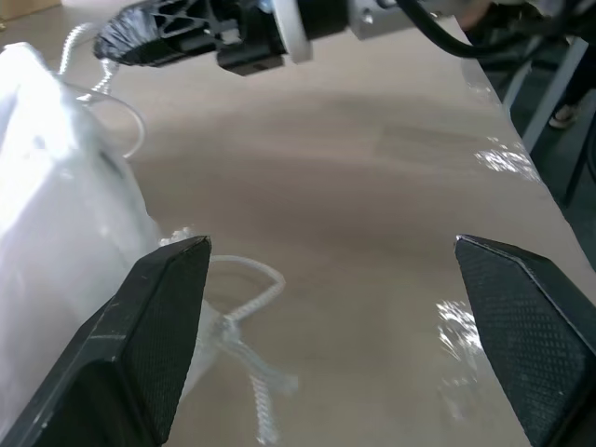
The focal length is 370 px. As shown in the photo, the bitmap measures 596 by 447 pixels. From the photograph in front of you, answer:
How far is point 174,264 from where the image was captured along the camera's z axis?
2.97 inches

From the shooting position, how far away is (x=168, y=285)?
71mm

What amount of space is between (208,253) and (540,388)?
0.08 meters

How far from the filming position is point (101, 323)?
0.201ft

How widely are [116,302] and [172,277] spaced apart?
1.1 centimetres

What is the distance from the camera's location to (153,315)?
0.212 feet

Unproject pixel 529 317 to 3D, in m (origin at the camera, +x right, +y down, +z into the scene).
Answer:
(0.043, 0.017, 0.069)

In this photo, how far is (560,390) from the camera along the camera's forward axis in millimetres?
61

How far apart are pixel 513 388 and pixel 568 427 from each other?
0.01m

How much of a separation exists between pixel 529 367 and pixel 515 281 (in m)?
0.02

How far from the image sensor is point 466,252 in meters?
0.10

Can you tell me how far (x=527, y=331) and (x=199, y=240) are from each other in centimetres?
7.4

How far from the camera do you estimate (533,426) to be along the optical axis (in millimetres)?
68

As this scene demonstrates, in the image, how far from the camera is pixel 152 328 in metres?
0.06

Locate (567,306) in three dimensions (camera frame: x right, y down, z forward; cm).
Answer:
(4.6, 1.4, 6.3)

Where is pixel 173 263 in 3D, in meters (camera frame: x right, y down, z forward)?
(-0.026, 0.008, 0.075)

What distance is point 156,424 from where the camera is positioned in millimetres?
65
